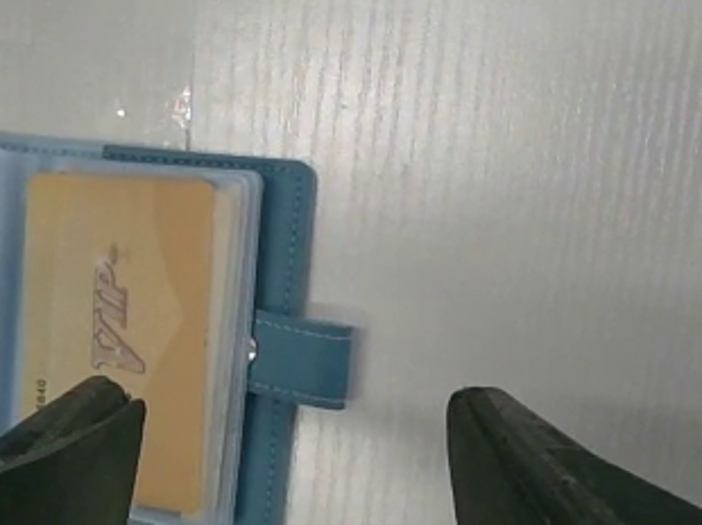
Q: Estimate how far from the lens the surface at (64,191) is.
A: approx. 23.4 cm
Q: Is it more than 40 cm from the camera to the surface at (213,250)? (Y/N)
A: N
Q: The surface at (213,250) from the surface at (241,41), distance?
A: approx. 5.6 cm
